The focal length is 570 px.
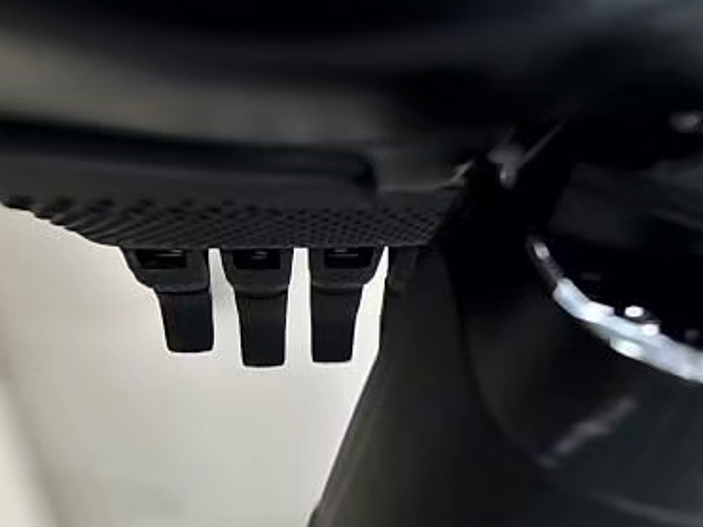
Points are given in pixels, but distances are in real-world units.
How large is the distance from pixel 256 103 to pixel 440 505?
0.047 metres

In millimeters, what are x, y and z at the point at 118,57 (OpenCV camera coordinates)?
(-21, -19, 52)

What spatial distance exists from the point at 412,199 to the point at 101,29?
3.9 centimetres

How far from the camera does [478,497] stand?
0.060m

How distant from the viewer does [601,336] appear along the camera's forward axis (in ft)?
0.173

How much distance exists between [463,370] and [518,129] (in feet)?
0.080

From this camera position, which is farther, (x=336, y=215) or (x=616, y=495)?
(x=336, y=215)

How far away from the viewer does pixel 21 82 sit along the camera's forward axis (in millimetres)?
55

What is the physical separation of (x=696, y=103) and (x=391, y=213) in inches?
1.39

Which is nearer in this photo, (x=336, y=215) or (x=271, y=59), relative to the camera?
(x=271, y=59)

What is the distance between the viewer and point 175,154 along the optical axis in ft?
0.200

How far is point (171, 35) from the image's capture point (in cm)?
5.0

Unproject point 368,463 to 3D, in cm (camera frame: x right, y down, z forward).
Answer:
(0.2, 2.8, 7.9)

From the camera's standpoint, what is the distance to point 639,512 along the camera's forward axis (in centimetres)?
5.5

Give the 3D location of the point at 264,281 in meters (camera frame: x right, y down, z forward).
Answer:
(-0.020, 0.004, 0.130)

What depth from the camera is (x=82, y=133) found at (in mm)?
59

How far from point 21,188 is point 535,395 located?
62 millimetres

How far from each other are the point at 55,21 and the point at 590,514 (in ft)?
0.218

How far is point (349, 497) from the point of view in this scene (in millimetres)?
83

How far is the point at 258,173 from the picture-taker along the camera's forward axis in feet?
0.208
